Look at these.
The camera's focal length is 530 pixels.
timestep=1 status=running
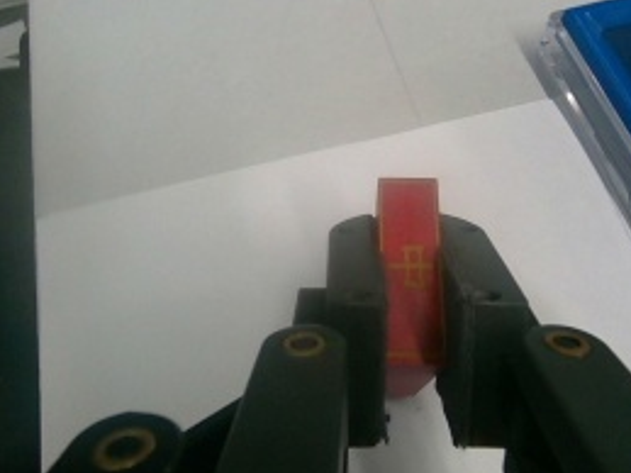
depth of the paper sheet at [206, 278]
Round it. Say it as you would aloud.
Thirteen centimetres.
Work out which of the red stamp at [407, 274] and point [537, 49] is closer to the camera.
The red stamp at [407, 274].
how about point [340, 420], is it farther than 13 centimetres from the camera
No.
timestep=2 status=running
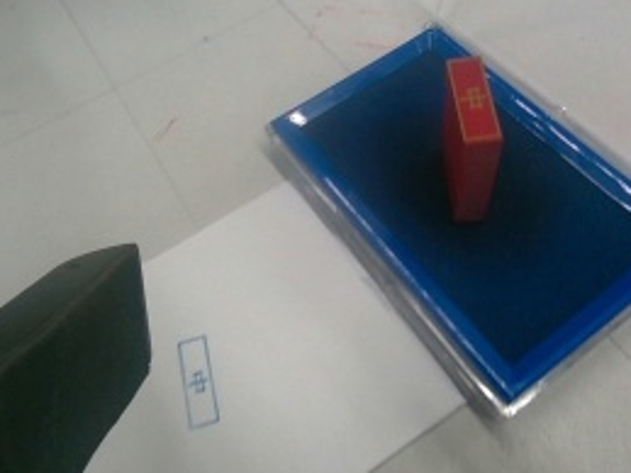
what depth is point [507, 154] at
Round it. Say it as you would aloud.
Eighteen centimetres.
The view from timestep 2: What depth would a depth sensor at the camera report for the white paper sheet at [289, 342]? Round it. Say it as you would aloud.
Eighteen centimetres.
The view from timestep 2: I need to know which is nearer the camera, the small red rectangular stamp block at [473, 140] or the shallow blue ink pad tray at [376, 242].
The small red rectangular stamp block.
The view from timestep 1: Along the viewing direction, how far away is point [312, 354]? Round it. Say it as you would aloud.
Seven centimetres.
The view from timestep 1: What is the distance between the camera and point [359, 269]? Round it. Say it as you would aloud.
Nine centimetres.
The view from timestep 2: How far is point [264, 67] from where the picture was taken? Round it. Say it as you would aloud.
Twenty-five centimetres.
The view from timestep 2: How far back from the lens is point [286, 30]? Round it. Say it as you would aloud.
Twenty-six centimetres.
